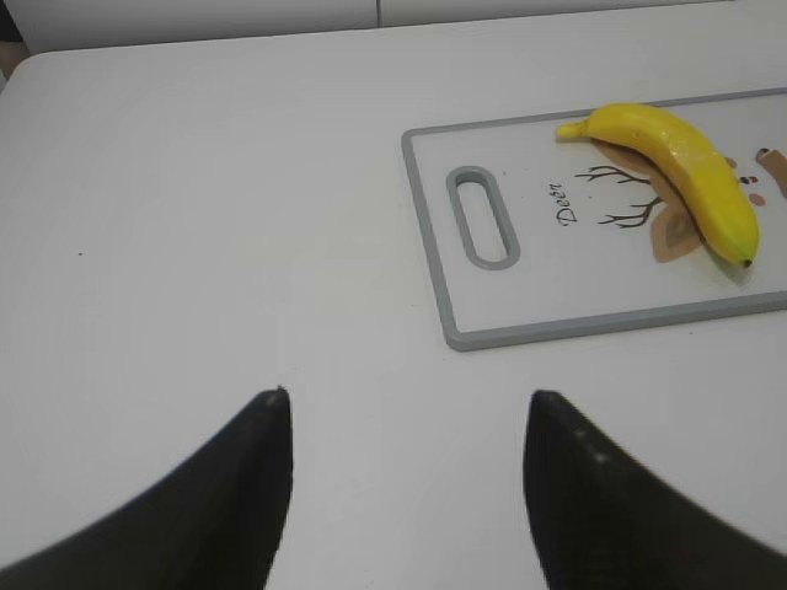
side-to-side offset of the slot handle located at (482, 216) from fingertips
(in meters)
right 0.062 m
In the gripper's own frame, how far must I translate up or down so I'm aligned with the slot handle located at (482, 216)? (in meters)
down 0.047 m
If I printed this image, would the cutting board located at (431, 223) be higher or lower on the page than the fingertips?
higher
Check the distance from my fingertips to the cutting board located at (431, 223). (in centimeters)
35.1 cm
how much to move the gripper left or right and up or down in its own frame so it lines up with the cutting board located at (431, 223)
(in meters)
right 0.022 m; down 0.050 m
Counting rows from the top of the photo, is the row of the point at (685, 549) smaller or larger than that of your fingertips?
larger
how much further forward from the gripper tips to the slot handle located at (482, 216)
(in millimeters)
355 mm
